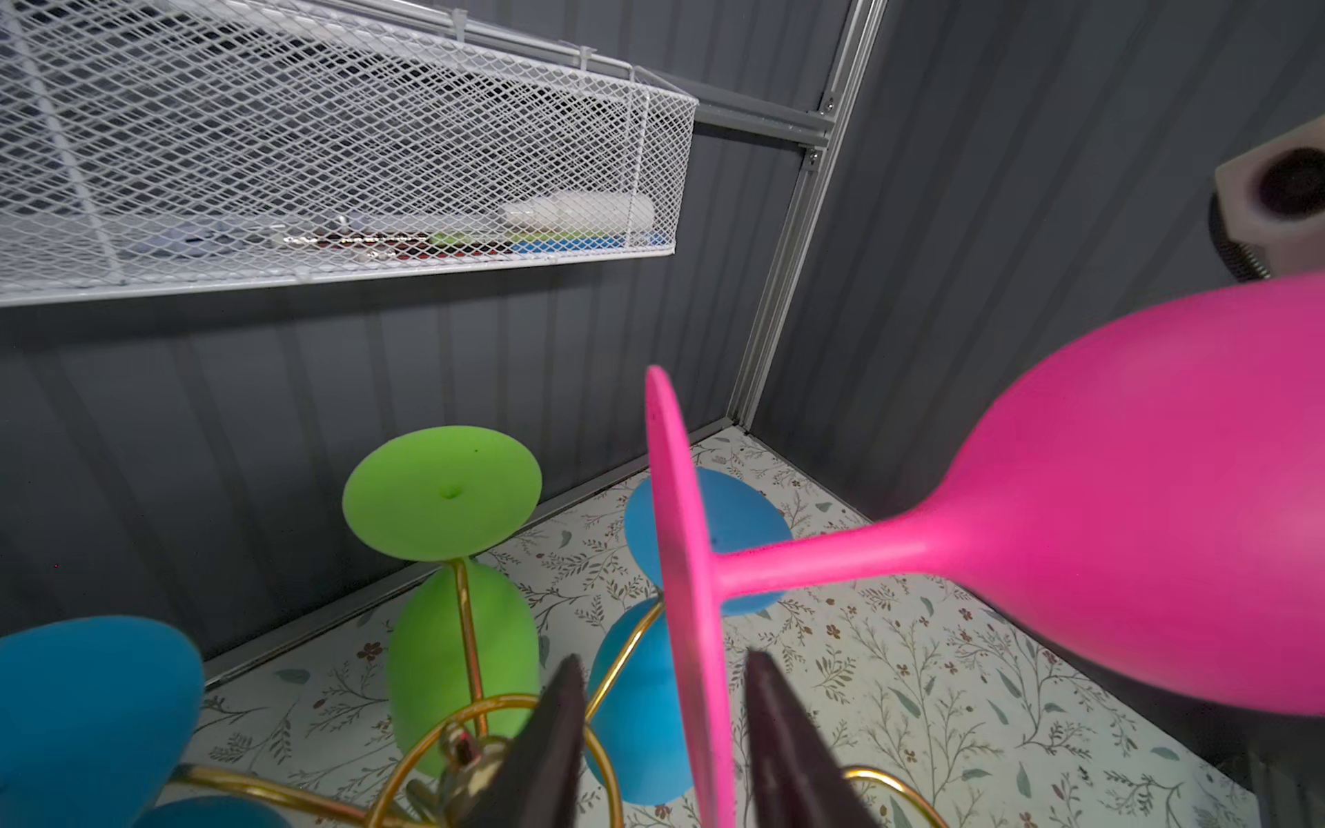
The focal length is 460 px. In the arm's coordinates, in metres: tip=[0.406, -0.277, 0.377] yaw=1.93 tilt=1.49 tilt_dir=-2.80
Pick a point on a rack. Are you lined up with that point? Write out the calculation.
Rack: pixel (273, 170)
Where the gripper would land if it went straight down: below the image
Offset right in the image ≈ -0.202 m
Offset up in the image ≈ 0.208 m
Image right, in the arm's axes = (cos(yaw), sin(yaw)) = (cos(1.93), sin(1.93)) = (-0.352, 0.936)
Image up, in the arm's axes = (-sin(yaw), cos(yaw)) = (-0.936, -0.352)
Move = offset right × image right + offset up × image up = -0.202 × (-0.352, 0.936) + 0.208 × (-0.936, -0.352) = (-0.124, -0.262) m
New position = tip + move = (0.406, -0.277) + (-0.124, -0.262) = (0.282, -0.539) m
Length of the move = √((-0.124)² + (-0.262)²) = 0.290 m
Lined up (within 0.02 m)? 0.290 ≥ 0.02, so no
